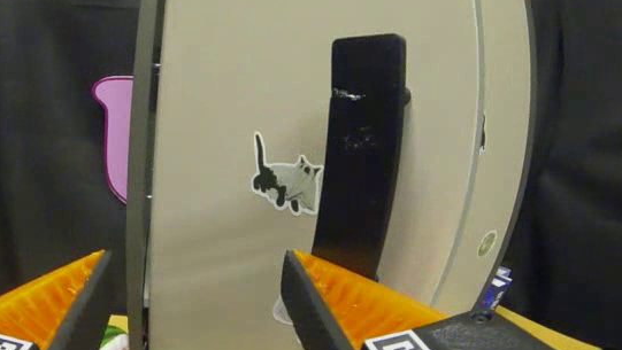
(1) For this image, determine the depth of the point at 392,298. Reply in plain English.
Solution: The point at 392,298 is at a depth of 4.7 in.
(2) Estimate the real-world distance between the point at 175,115 and the point at 159,39. Reply in plain English.
Solution: As the crow flies, the point at 175,115 to the point at 159,39 is 3.1 in.
(3) Need depth of the point at 61,344 from the camera. Reply in plain English.
Solution: Relative to the camera, the point at 61,344 sits at a depth of 2.9 in.
(4) Estimate the camera's range to the point at 175,115. Reply in plain English.
Solution: The camera's distance to the point at 175,115 comes out to 11.1 in.
(5) Check: the point at 432,325 nearer than 2 in to camera?
Solution: no
(6) Is it the point at 330,324 or the point at 159,39 that's closer to the camera? Reply in plain English.
Solution: Comparing how far the point at 330,324 and the point at 159,39 are from the camera, the nearer is the point at 330,324.
(7) Tell me how far into the scene the point at 169,109 sits, measured from the camera. Reply in plain English.
Solution: Along the camera's viewing axis, the point at 169,109 is 11.2 in out.
(8) Checking: how far is the point at 169,109 from the point at 330,324? Reply in plain English.
Solution: The 3D distance between the point at 169,109 and the point at 330,324 comes to 9.8 in.
